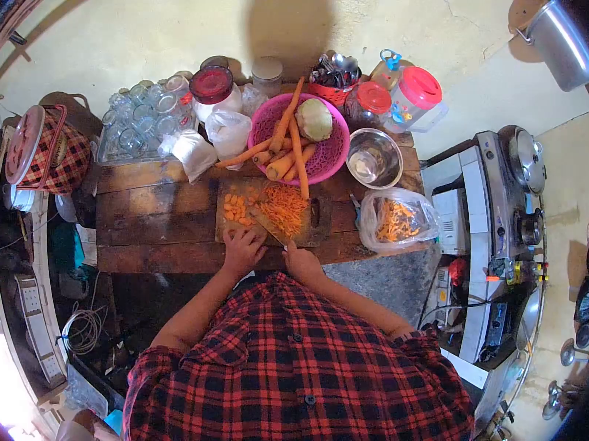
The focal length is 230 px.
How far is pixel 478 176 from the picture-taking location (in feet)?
3.224

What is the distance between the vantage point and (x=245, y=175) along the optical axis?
1.947 ft

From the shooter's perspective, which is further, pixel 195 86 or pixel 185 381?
pixel 195 86

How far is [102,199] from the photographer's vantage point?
0.561 metres

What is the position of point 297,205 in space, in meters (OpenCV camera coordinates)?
(0.008, -0.037, 0.583)

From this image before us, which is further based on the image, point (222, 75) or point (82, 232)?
point (82, 232)

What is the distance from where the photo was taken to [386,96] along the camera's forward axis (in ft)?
1.760

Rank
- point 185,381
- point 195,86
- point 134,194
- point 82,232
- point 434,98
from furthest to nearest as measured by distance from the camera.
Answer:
point 82,232 → point 134,194 → point 434,98 → point 195,86 → point 185,381

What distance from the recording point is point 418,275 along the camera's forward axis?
1.546m

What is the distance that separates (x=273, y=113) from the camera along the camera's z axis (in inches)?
23.17

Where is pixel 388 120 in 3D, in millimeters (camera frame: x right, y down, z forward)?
(296, -310, 617)

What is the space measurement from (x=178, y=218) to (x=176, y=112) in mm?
306

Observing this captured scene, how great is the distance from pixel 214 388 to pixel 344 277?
1338 millimetres

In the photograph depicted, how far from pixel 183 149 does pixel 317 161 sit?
1.183 feet

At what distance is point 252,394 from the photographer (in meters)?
0.162

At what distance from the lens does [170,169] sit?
1.946ft

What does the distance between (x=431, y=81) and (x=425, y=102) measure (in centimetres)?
7.6

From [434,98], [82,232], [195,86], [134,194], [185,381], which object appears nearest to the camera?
[185,381]

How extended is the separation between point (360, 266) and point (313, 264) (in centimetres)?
104.9

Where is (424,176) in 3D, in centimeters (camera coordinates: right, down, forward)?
(103.1, -34.2, 155.6)

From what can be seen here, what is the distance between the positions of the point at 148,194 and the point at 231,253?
335 millimetres

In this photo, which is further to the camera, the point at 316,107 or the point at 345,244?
the point at 345,244

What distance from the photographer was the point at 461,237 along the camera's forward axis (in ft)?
4.217
